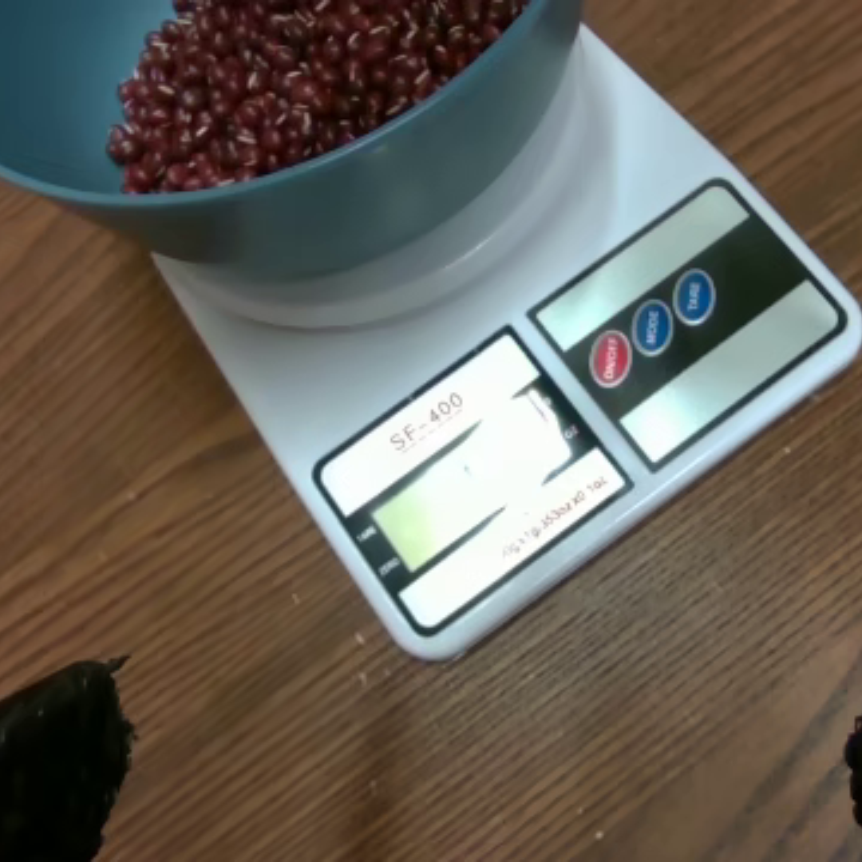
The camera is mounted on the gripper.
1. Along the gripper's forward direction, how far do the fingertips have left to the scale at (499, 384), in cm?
12.4 cm
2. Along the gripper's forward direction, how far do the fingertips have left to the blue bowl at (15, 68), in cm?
15.1 cm
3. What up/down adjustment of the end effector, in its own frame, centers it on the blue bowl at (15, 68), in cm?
up: 6.9 cm
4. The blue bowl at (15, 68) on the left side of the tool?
yes
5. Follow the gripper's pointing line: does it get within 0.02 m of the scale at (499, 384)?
yes
